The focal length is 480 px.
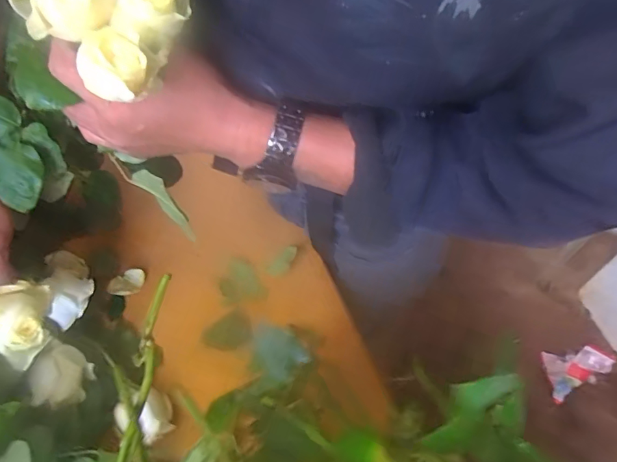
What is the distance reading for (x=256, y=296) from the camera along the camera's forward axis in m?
0.528

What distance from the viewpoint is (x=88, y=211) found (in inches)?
21.22

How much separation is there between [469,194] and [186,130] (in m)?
0.189

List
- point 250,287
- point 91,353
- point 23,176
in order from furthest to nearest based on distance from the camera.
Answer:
point 250,287 > point 91,353 > point 23,176

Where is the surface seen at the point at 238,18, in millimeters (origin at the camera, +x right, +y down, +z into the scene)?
(-43, -129, 282)

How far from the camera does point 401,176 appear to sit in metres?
0.298

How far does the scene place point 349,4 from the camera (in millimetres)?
206

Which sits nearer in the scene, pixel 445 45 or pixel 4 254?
pixel 445 45

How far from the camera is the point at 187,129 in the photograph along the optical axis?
0.313 m

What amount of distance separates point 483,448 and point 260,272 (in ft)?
1.057

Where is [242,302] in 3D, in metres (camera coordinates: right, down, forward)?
(-0.073, 0.078, 0.522)

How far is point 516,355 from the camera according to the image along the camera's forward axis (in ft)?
4.180

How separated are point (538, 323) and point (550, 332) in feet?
0.113

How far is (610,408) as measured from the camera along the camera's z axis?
1.236m

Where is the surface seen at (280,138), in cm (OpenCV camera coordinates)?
(-1.9, -6.3, 32.0)

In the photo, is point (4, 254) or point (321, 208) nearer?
point (4, 254)

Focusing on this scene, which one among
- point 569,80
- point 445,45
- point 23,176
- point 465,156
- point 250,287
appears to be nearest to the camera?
point 445,45

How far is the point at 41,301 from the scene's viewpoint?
35.5 cm

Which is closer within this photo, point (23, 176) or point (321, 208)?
point (23, 176)

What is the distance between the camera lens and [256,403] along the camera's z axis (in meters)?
0.362

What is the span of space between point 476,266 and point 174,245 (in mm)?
1046

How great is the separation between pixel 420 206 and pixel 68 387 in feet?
1.148

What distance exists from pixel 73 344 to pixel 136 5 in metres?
0.327
